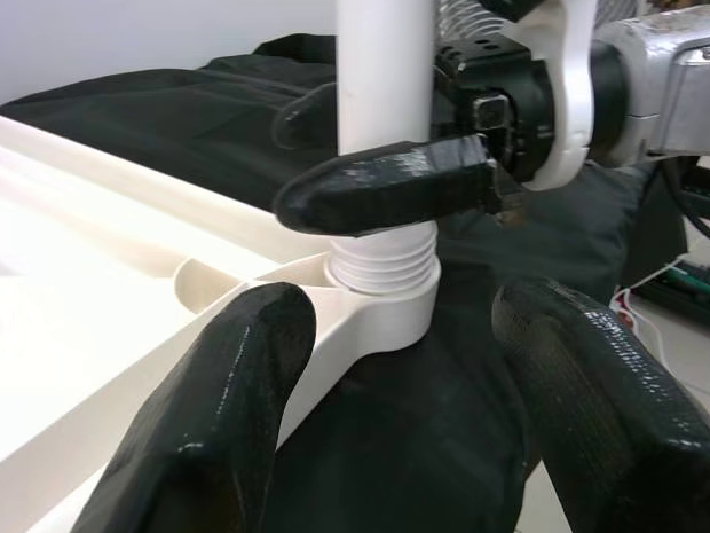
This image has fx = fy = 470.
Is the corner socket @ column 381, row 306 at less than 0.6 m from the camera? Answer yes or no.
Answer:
yes
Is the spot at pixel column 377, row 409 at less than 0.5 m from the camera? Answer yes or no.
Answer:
yes
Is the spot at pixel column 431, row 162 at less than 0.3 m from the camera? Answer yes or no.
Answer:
yes
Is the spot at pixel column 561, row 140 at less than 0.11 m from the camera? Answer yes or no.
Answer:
no
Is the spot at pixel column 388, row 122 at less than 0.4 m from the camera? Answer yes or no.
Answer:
yes
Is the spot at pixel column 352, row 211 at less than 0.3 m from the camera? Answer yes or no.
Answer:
yes
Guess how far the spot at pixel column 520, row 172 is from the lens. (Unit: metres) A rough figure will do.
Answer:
about 0.18 m
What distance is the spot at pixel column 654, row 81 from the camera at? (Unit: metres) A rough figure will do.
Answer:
about 0.17 m
